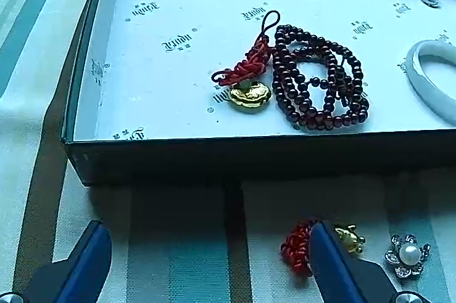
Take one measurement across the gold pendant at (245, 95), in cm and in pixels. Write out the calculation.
Actual size ≈ 2.2 cm
Edge pixels: (228, 95), (271, 95)
Apparent size = 271 − 228 = 43 px
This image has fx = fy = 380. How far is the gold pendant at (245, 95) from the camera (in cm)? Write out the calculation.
Distance = focal length × actual size ÷ apparent size = 380 × 2.2 ÷ 43 = 19.4 cm
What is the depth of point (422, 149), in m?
0.161
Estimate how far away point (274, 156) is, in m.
0.154
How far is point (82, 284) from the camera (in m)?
0.092
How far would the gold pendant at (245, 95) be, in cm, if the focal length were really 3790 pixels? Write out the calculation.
Distance = focal length × actual size ÷ apparent size = 3790 × 2.2 ÷ 43 = 193.9 cm
